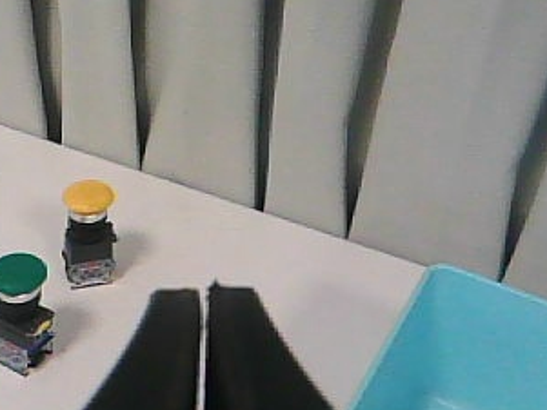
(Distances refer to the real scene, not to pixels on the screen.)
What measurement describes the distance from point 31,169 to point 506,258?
419mm

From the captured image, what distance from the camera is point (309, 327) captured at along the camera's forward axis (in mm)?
680

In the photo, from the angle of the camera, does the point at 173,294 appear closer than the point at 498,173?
Yes

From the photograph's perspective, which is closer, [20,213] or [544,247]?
[544,247]

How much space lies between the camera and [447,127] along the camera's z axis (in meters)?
0.66

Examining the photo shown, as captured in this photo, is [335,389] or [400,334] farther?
[335,389]

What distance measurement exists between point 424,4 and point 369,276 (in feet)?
0.76

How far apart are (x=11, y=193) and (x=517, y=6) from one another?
1.460 feet

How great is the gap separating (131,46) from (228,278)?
0.22 meters

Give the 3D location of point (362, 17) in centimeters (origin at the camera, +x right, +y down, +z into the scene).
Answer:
(6.5, -13.7, 64.9)

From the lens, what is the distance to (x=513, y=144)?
65.7 cm

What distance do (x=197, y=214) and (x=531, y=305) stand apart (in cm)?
31.2

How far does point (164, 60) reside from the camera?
75.2 centimetres

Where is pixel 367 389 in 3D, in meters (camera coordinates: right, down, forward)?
(0.049, 0.097, 0.491)

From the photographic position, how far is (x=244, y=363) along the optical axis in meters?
0.09

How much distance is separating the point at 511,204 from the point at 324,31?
195 mm

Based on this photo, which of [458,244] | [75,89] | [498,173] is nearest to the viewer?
[498,173]

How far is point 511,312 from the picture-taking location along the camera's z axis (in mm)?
575

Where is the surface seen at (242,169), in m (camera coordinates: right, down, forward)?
(-0.027, -0.031, 0.778)

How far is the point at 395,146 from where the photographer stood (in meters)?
0.69

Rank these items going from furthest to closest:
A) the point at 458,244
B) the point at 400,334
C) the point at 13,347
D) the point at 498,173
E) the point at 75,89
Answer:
1. the point at 75,89
2. the point at 458,244
3. the point at 498,173
4. the point at 13,347
5. the point at 400,334

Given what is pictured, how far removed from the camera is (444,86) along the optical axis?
0.64 meters

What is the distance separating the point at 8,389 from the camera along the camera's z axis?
59.7 cm
